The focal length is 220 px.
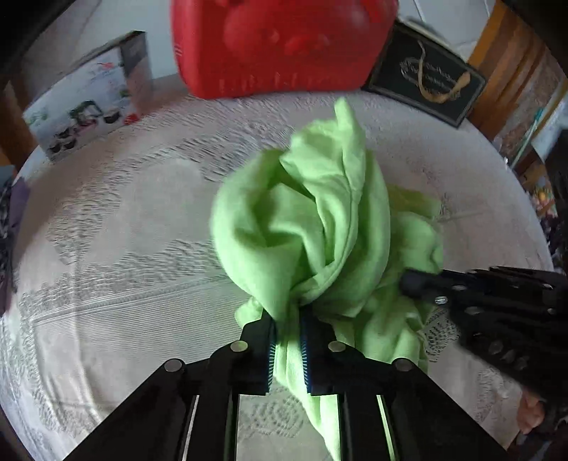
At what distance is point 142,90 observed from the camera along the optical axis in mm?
234

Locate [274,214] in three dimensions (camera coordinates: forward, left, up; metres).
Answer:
(0.106, 0.006, 0.013)

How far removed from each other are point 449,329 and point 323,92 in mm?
340

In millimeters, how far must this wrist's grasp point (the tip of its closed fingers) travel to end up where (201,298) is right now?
58

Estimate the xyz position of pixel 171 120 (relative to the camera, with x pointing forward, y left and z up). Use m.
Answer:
(0.212, 0.141, 0.148)

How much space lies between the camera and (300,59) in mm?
203

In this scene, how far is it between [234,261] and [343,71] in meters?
0.305

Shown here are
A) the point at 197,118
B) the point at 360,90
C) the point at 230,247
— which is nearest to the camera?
the point at 230,247

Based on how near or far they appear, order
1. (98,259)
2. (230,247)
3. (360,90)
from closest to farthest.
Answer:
(230,247), (98,259), (360,90)

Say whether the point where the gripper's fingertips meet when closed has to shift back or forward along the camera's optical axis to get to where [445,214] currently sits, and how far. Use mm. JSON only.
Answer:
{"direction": "forward", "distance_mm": 67}

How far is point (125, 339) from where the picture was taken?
0.379 ft

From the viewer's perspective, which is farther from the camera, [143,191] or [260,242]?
[143,191]

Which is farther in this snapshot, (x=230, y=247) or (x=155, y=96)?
(x=155, y=96)

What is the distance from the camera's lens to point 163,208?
0.532ft

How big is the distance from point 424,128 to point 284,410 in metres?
0.413

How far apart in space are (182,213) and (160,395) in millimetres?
142

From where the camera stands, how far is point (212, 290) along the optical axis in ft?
0.461

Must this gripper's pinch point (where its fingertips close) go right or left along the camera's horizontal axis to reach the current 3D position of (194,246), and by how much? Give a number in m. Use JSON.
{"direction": "left", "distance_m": 0.068}

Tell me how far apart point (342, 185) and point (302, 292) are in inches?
2.25

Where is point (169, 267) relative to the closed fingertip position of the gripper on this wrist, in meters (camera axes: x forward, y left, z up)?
(0.013, 0.085, 0.015)

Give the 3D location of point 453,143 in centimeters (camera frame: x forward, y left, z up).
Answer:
(28.1, -30.5, 17.8)

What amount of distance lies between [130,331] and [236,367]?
4.43 inches

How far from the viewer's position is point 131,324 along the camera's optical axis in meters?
0.121

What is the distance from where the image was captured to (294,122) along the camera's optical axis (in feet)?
0.740

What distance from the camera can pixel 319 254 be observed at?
10.0cm

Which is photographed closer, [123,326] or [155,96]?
[123,326]

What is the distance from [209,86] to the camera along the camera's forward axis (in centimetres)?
20.3
